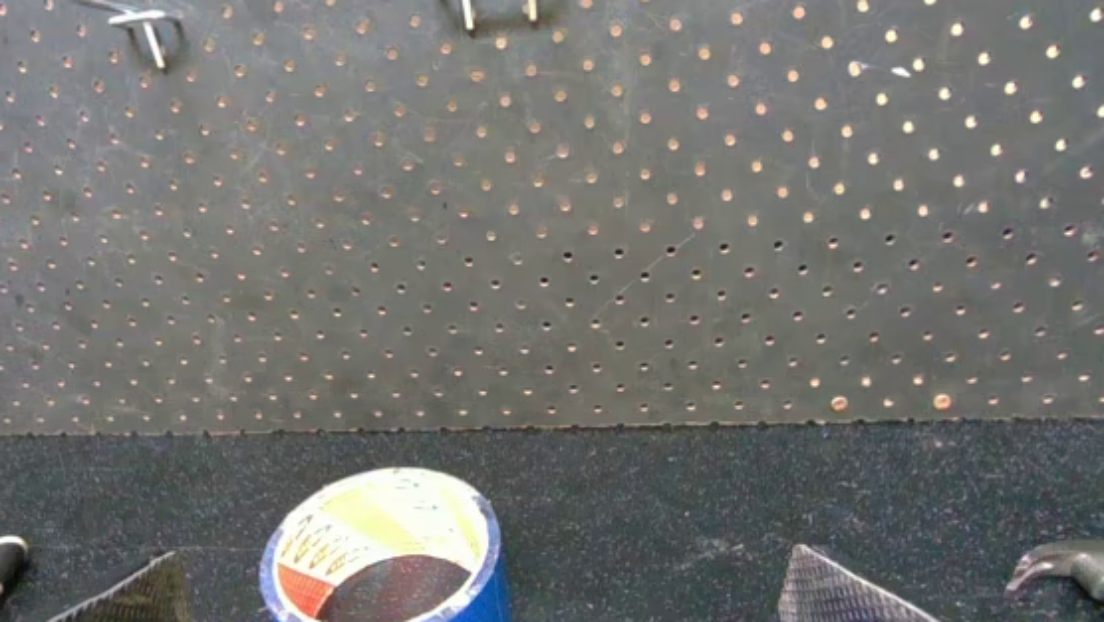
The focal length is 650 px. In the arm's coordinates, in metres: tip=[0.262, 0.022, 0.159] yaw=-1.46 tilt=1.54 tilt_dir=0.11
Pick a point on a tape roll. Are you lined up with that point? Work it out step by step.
Tape roll: pixel (386, 585)
Going straight down, the gripper lands: below the picture
Gap right in the picture ≈ -0.062 m
Gap up in the picture ≈ 0.130 m
Picture right, in the arm's axes = (cos(yaw), sin(yaw)) = (cos(-1.46), sin(-1.46)) = (0.111, -0.994)
Picture up, in the arm's axes = (-sin(yaw), cos(yaw)) = (0.994, 0.111)
Move = gap right · picture right + gap up · picture up = -0.062 · (0.111, -0.994) + 0.130 · (0.994, 0.111) = (0.122, 0.076) m
Goal = tip + move = (0.262, 0.022) + (0.122, 0.076) = (0.384, 0.098) m
Length of the move = √(0.122² + 0.076²) = 0.144 m
Lined up (within 0.02 m)? 0.144 ≥ 0.02, so no
